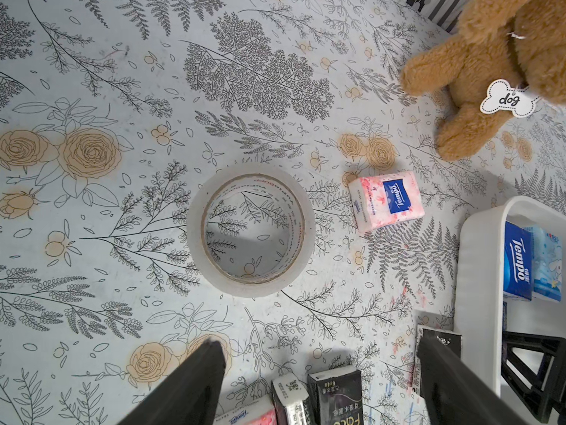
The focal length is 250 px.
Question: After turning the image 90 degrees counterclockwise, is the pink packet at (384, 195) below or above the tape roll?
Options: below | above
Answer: above

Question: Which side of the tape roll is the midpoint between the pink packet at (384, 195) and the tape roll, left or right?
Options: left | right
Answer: right

